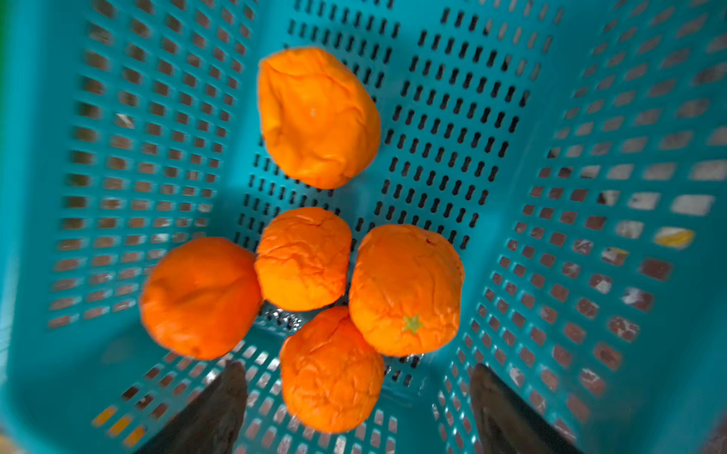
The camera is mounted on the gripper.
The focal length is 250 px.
How far from the camera would you say the blue basket at 629,118 is in cm?
I'd say 11 cm.

From where this photo was taken, how far away is point 60,107 in cm?
About 11 cm from the camera.

Estimate the distance between the camera and point 488,184. Measure in cm.
About 17 cm from the camera.

Is the camera more than 20 cm away from point 188,335? Return a boolean.
false

What's the distance between point 488,184 and the blue basket at 629,118 in cm?
I get 7 cm.

How far is it from point 418,154 over to point 434,59 in cm?
Straight line: 6 cm.

Give me the depth of point 166,286. Measure in cm.
I'd say 14 cm.

